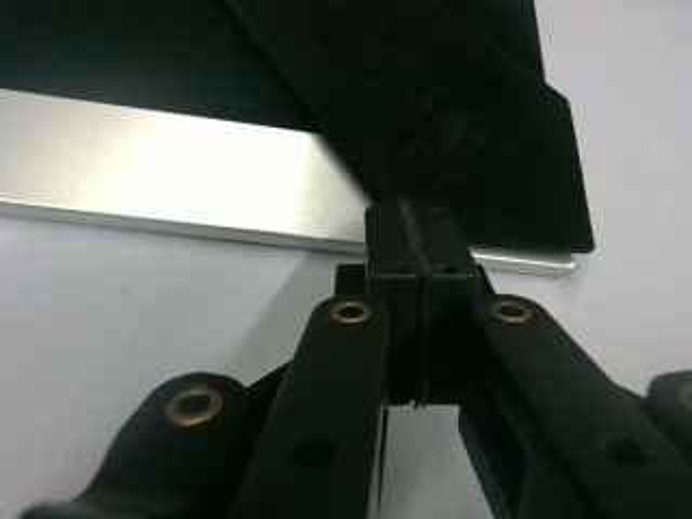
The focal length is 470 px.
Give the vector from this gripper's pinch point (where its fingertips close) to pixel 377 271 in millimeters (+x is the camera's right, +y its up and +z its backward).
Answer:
(-6, -7, 29)

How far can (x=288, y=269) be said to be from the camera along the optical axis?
11.2cm

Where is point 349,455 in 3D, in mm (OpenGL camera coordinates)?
(0, -20, -49)

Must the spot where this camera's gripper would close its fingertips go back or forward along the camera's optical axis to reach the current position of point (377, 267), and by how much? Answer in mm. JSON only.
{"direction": "back", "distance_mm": 28}

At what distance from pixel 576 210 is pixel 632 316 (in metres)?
0.032

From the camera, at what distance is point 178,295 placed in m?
0.106

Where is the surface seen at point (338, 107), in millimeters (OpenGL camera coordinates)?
(-2, 42, -129)

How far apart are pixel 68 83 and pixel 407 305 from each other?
0.108 metres

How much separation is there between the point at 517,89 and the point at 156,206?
109 mm

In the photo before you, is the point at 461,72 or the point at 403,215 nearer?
the point at 403,215

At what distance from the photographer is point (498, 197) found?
0.117 meters

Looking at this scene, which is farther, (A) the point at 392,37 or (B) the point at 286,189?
(A) the point at 392,37

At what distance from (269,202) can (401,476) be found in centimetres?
6.9

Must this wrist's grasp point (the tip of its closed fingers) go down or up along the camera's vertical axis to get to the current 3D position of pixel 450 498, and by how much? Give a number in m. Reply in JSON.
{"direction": "down", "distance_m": 0.054}

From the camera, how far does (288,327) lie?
10.7 centimetres

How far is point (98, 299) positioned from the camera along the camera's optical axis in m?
0.104

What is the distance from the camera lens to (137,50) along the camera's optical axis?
0.428 ft

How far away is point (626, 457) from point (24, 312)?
4.34 inches

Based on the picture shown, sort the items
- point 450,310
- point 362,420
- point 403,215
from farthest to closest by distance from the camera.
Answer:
point 403,215 → point 450,310 → point 362,420

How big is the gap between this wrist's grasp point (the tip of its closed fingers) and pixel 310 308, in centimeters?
2.5

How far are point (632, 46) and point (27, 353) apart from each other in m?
0.207

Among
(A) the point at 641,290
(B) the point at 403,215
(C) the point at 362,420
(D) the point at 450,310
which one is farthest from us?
(A) the point at 641,290

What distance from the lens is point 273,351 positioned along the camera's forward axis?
0.341 ft

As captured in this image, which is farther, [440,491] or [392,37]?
[392,37]

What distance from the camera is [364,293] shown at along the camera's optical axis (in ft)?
0.278

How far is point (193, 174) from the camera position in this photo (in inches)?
4.62

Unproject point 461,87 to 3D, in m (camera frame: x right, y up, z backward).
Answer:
(0.035, 0.051, -0.138)
